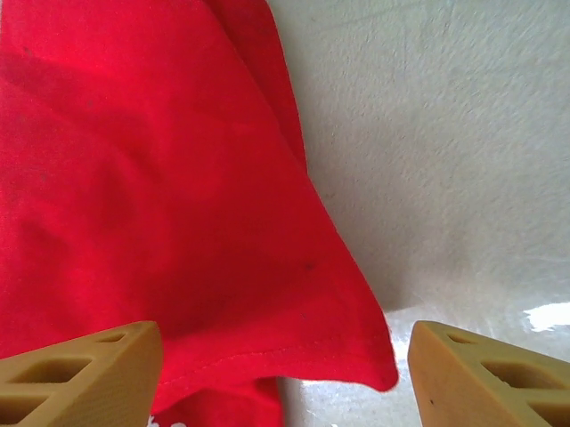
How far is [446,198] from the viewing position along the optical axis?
0.108 m

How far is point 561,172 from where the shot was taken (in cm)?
9.7

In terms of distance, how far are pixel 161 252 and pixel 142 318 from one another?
2.7cm

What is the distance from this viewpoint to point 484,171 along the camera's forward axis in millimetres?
103

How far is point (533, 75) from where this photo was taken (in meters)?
0.095

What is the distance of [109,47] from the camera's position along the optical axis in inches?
4.82

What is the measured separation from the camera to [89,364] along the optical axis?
0.069 metres

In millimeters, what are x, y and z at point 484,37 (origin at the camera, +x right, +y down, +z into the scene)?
(56, -49, 98)

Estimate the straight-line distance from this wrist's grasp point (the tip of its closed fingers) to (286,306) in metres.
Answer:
0.023

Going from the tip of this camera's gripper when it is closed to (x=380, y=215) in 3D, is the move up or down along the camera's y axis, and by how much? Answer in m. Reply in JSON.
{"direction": "up", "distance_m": 0.032}

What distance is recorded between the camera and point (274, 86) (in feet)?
0.384

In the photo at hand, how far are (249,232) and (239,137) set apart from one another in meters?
0.032

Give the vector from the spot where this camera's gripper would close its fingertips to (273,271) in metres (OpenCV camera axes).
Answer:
(-0.004, -0.014, 0.024)

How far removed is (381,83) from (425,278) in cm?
6.4

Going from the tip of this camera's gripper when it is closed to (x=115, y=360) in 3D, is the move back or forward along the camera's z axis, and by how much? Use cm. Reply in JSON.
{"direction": "back", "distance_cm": 2.3}

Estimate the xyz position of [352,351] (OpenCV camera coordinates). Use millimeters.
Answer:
(22, 44, 110)

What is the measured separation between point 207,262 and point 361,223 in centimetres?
5.5

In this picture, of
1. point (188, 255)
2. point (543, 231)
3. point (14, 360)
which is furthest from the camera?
point (188, 255)

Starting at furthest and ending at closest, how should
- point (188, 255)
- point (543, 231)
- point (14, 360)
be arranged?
point (188, 255) → point (543, 231) → point (14, 360)

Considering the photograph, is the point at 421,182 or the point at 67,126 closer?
the point at 421,182

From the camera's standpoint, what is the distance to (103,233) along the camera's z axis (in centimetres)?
13.3

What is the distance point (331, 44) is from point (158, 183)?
7.5cm

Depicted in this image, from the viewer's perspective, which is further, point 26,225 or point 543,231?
point 26,225

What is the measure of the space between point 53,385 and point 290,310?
6.9 cm

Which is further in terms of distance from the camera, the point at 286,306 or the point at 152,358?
the point at 286,306

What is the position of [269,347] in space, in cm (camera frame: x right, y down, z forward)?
(-0.5, 4.6, 11.8)

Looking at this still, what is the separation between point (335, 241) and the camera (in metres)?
0.112
